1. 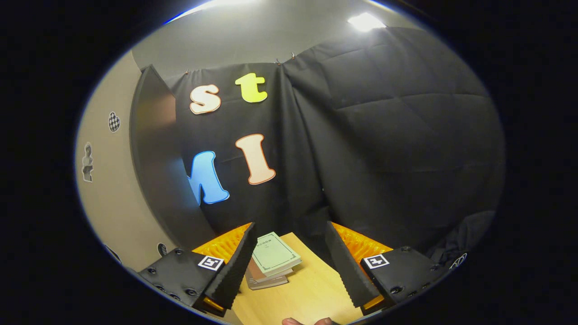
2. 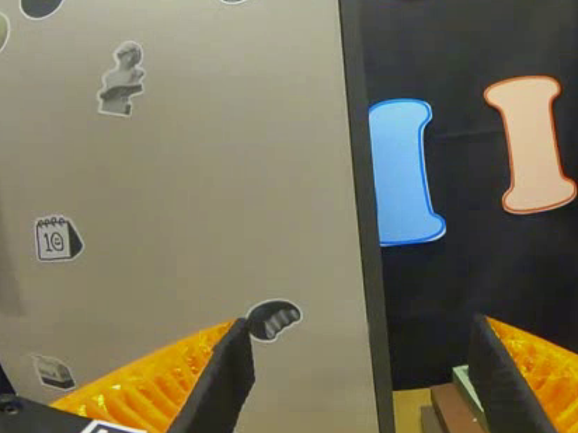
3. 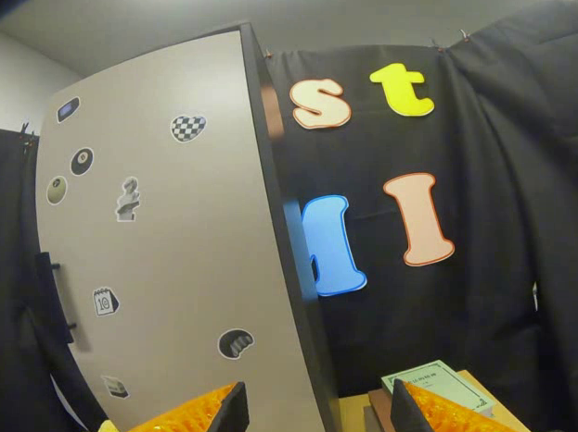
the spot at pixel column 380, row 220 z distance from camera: 83.8 cm
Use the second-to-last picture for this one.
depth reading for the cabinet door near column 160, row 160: 34.0 cm
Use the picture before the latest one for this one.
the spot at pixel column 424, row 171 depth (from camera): 81.1 cm
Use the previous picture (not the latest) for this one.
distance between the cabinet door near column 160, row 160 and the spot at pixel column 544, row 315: 86.1 cm
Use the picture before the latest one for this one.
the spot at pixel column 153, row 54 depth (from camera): 32.4 cm
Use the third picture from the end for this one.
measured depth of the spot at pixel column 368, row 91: 49.0 cm
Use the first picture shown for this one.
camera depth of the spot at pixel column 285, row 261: 44.3 cm
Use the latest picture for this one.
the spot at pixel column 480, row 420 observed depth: 7.0 cm
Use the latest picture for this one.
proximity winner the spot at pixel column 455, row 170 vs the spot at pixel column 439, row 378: the spot at pixel column 439, row 378
